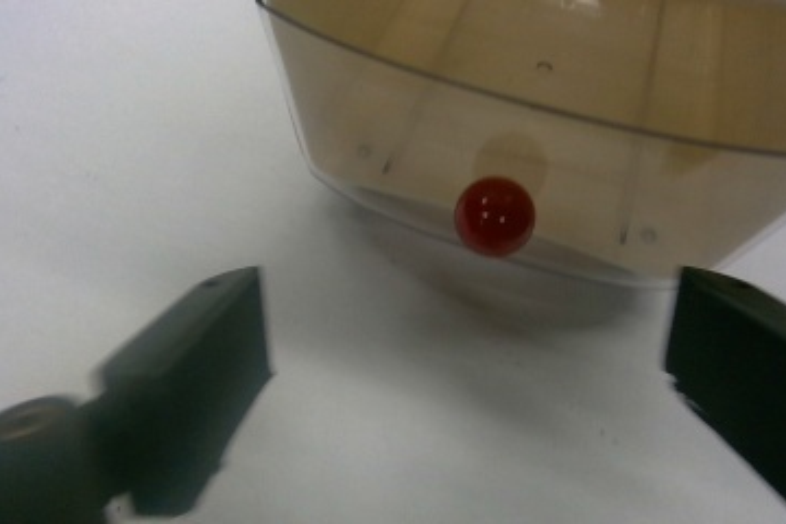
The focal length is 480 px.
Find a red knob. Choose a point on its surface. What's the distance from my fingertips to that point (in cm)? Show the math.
Where the fingertips would meet: pixel (460, 289), depth ≈ 11.2 cm
Red knob: pixel (496, 212), depth ≈ 10.0 cm
Forward = object depth - fingertip depth = 10.0 - 11.2 = -1.2 cm
Right of the fingertips ≈ 0.7 cm
Down from the fingertips ≈ -1.7 cm
Distance = sqrt(forward^2 + right^2 + down^2) = sqrt((-1.2)^2 + 0.7^2 + (-1.7)^2) = 2.2 cm
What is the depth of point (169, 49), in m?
0.203
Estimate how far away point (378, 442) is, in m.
0.134
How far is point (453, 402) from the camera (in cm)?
14.0
